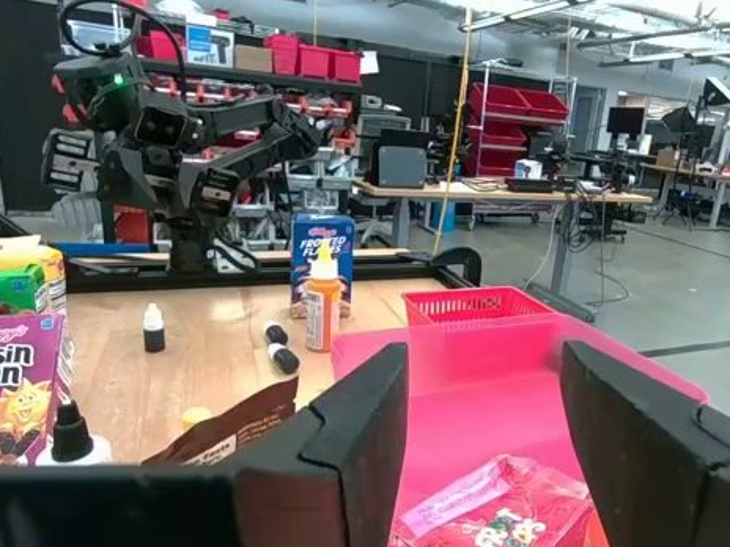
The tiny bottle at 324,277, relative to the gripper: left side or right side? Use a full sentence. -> The side of the gripper that the tiny bottle at 324,277 is on is the left.
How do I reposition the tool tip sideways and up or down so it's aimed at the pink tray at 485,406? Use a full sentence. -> Depth aside, aligning with the pink tray at 485,406 needs a move of 0.037 m right and 0.223 m down.
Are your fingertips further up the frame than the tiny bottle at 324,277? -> No.
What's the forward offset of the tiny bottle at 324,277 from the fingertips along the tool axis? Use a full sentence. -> Only counting the approach direction, the tiny bottle at 324,277 is forward of the fingertip plane by 0.395 m.
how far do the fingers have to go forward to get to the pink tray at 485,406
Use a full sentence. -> In the gripper's forward direction, the gap from the tips to the pink tray at 485,406 measures 0.301 m.
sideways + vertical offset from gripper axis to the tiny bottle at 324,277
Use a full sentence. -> To line the gripper up with the tiny bottle at 324,277 in its own frame, it should move 0.123 m left and 0.132 m down.
